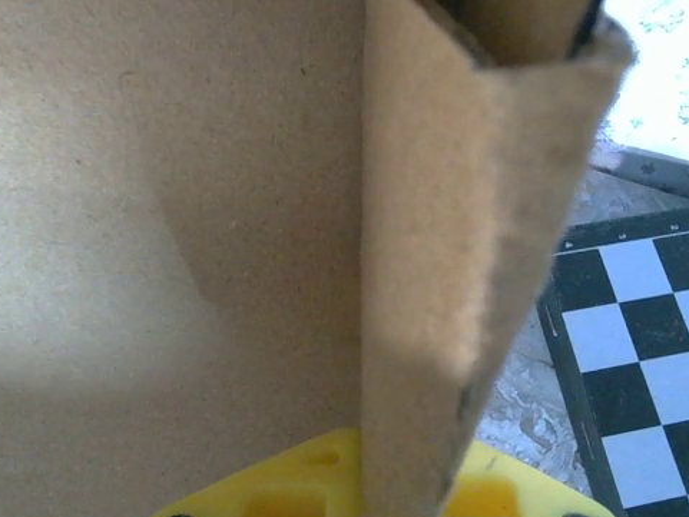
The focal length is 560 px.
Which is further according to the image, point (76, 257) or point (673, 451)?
point (673, 451)

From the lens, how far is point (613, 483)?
32.5cm

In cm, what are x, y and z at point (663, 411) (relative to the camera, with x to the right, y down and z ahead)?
(19.8, 9.5, 33.8)

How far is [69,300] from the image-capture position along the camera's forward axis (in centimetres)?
12.0

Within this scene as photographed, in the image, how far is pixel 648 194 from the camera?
0.437 m

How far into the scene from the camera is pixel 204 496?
0.232 feet

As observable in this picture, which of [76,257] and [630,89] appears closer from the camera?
[76,257]

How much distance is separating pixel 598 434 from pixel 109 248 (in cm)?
31.9

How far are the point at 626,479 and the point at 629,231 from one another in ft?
0.535

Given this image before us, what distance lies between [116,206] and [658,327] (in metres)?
0.356

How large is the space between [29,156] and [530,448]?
1.162 feet

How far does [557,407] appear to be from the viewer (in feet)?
1.242

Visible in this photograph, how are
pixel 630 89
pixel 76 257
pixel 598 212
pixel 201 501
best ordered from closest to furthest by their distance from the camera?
pixel 201 501 → pixel 76 257 → pixel 630 89 → pixel 598 212

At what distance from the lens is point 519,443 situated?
1.217 ft

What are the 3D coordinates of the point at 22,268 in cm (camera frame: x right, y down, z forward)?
(-6.5, 0.2, 11.6)

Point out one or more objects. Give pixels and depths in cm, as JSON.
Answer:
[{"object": "glossy checkerboard", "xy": [683, 370], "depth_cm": 34.6}]

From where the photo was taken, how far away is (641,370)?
347 mm

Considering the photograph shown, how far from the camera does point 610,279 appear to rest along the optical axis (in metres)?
0.369
